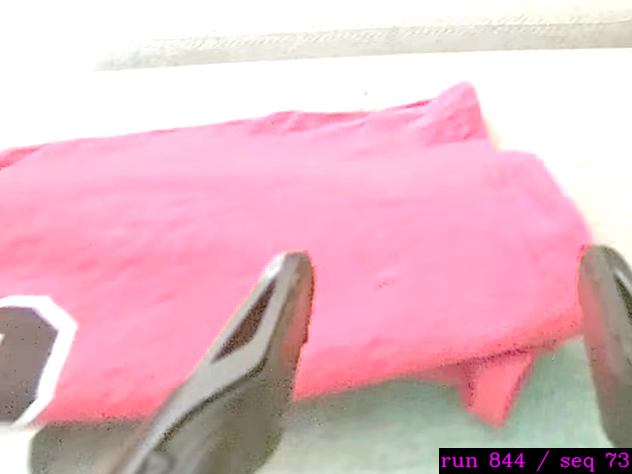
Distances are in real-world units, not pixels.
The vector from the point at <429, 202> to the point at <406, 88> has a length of 6 inches.
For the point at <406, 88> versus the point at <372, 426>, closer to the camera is the point at <372, 426>.
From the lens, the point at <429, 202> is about 8 inches away.
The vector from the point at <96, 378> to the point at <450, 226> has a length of 4 inches.
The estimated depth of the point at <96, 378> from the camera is 7 inches.
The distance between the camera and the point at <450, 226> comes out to 7 inches.
